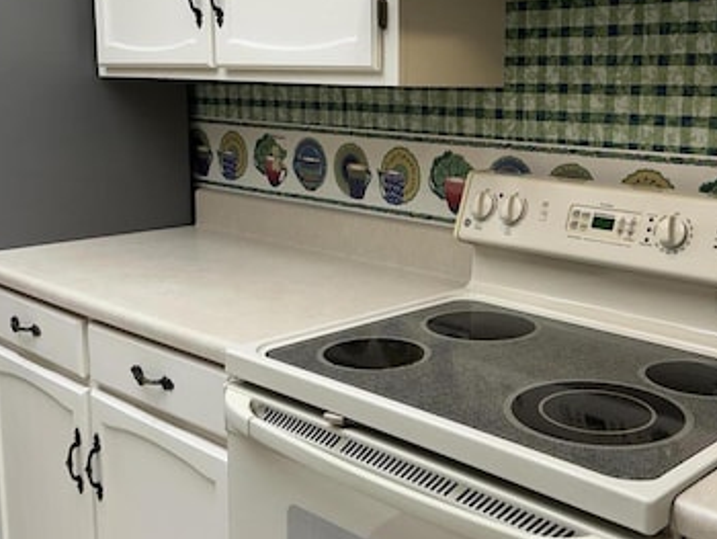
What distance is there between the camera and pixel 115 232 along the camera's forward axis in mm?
2477

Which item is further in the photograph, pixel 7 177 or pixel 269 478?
pixel 7 177

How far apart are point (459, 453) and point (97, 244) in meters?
1.47

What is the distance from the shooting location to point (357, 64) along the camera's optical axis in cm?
169

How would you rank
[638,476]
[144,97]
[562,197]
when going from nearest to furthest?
[638,476] → [562,197] → [144,97]

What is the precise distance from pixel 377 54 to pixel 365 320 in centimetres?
47

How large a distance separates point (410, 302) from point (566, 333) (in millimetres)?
329

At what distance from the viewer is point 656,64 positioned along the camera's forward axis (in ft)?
5.23

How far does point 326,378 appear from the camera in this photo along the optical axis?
4.44 feet

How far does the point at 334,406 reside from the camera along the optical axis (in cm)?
131

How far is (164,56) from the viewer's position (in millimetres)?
2119

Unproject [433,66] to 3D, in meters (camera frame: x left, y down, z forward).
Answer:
(-0.14, -0.37, 1.69)

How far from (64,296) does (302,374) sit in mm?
742

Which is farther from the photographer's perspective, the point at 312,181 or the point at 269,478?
the point at 312,181

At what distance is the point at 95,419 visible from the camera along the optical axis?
1941 millimetres

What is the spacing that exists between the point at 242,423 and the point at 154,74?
3.43 ft

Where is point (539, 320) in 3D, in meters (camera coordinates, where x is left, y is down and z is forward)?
(-0.32, 0.09, 1.64)

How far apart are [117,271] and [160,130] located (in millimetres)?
554

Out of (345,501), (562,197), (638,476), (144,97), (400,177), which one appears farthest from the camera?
(144,97)

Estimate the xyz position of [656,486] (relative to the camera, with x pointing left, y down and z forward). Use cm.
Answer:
(-32, 23, 98)

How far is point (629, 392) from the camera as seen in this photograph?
4.22 feet

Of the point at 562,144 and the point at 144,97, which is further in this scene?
the point at 144,97

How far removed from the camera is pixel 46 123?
2306mm
